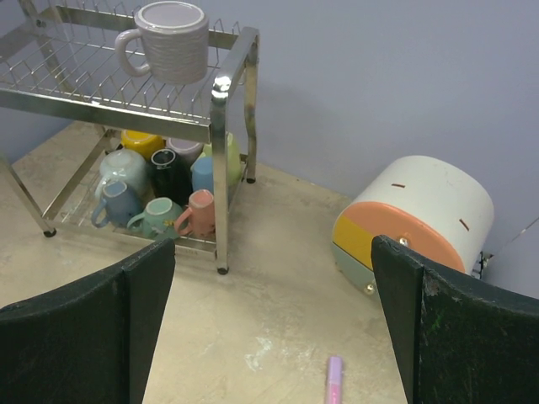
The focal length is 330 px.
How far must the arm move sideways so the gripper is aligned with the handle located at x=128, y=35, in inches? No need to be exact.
8 in left

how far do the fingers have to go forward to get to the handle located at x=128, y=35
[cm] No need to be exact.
about 38 cm

